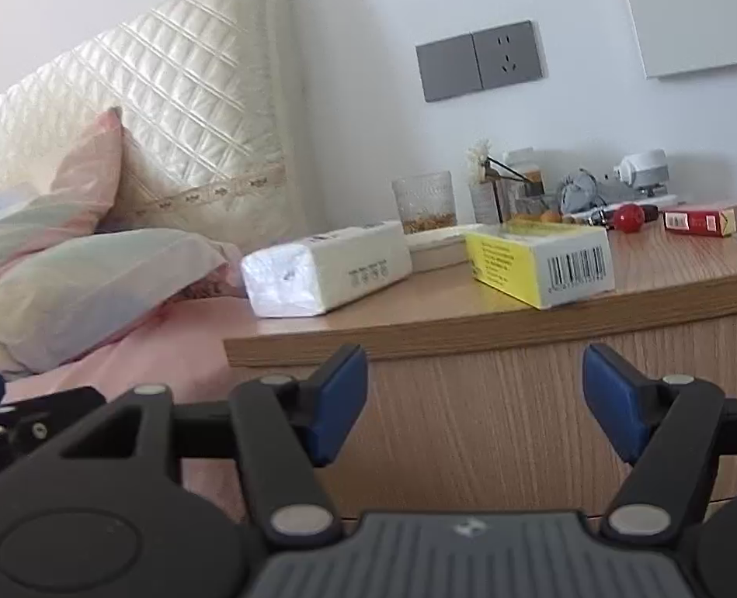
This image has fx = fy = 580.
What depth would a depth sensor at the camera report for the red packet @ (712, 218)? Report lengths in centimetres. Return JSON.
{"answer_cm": 39.1}
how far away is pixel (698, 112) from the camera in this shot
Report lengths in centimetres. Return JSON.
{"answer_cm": 63.7}
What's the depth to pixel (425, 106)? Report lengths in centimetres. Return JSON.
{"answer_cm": 77.9}
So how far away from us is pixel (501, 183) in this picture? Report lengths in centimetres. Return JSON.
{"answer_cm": 71.1}
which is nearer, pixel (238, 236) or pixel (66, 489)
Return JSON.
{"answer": "pixel (66, 489)"}
